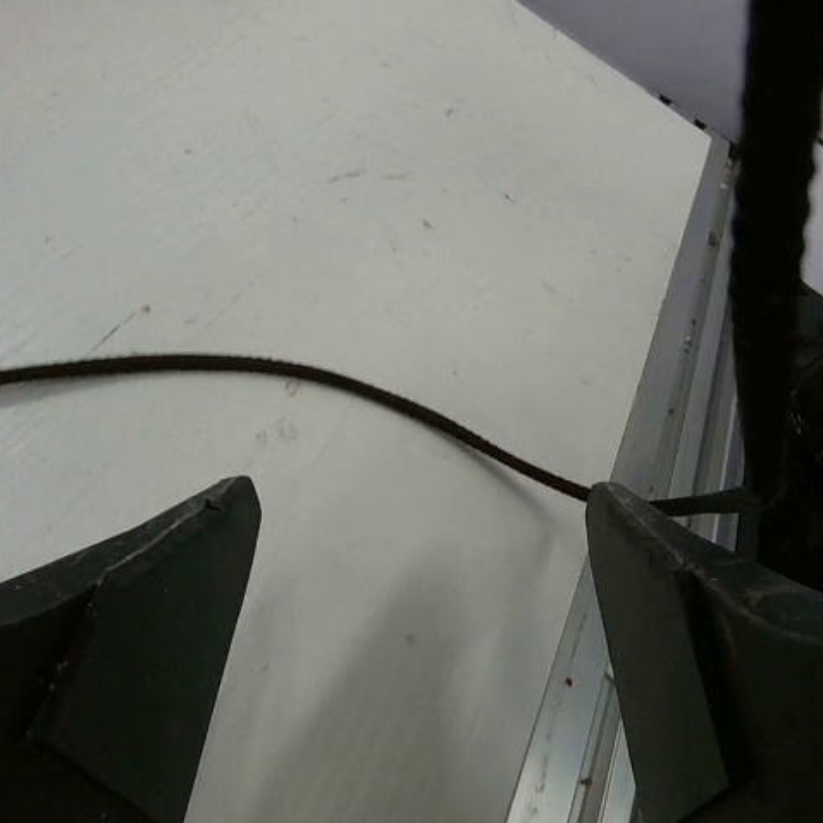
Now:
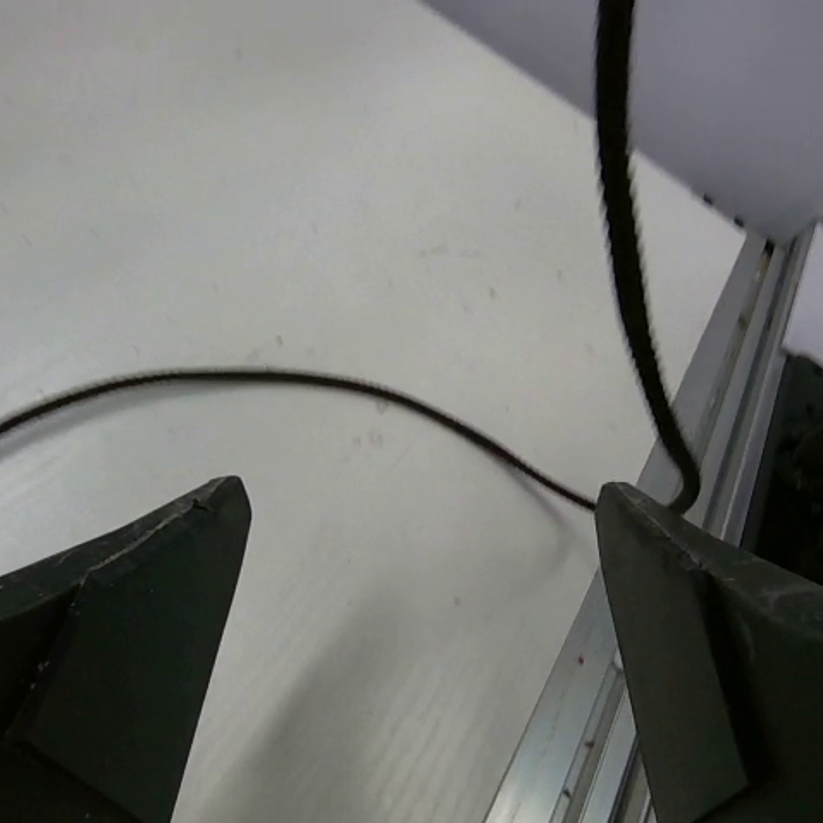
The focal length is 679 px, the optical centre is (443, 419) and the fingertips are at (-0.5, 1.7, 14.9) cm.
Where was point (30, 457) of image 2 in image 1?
out of view
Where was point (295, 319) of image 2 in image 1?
[167, 278]
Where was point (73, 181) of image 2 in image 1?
out of view
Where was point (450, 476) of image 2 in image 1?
[392, 466]
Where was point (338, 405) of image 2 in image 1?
[236, 390]
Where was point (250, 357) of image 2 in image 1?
[106, 338]
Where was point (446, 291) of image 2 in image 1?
[367, 226]
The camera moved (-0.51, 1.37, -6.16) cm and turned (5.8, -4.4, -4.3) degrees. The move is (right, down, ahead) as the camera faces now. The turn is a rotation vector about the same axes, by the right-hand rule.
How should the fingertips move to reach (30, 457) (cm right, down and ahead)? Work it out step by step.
In image 1: out of view, so can't triangulate
Depth: about 21.2 cm
Right of the camera: about -13.1 cm
Down from the camera: about 1.2 cm
Offset = (right, down, depth) - fingertips = (-13.1, 1.2, 21.2) - (-0.5, 1.7, 14.9) = (-12.6, -0.5, 6.3) cm
Between the fingers? no
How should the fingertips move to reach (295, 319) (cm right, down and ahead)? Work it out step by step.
In image 1: (167, 278)
Lens distortion: small
With the camera's turn undone = (167, 278) rotated by (-5.8, 4.4, 4.3) degrees = (238, 334)
Shift in x = 238 - 295 = -57 px
Pixels from centre = 238 - 443 = -205 px
Depth = (focal length * move right - pixels from centre * move ahead) / shift = (679 * (-0.51) - (-205) * (-6.16)) / (-57) = (-346.29 - 1262.8) / (-57) = -1609.09 / (-57) = 28.2 cm
Right of the camera = (x - centre x) * depth / focal length = (295 - 443) * 28.2 / 679 = -6.1 cm
Down from the camera = (y - centre y) * depth / focal length = (319 - 419) * 28.2 / 679 = -4.2 cm
Offset = (right, down, depth) - fingertips = (-6.1, -4.2, 28.2) - (-0.5, 1.7, 14.9) = (-5.6, -5.9, 13.3) cm
Between the fingers? no
